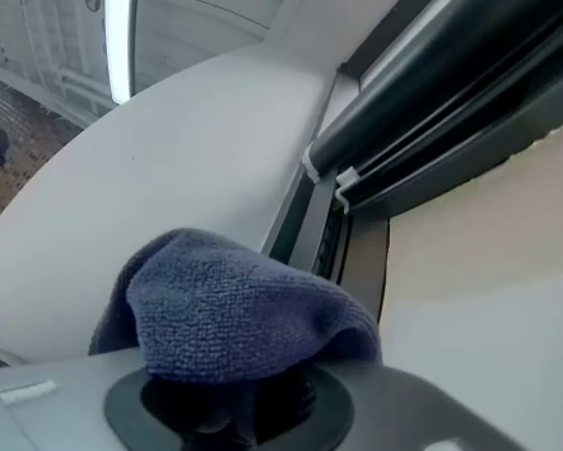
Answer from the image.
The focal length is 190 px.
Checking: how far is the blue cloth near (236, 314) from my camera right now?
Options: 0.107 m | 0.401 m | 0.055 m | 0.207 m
0.055 m
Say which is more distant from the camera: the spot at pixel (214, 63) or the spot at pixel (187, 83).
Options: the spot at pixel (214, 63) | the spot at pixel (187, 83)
the spot at pixel (214, 63)
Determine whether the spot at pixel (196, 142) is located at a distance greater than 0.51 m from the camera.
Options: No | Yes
No
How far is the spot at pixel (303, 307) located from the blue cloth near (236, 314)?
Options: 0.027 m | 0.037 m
0.027 m
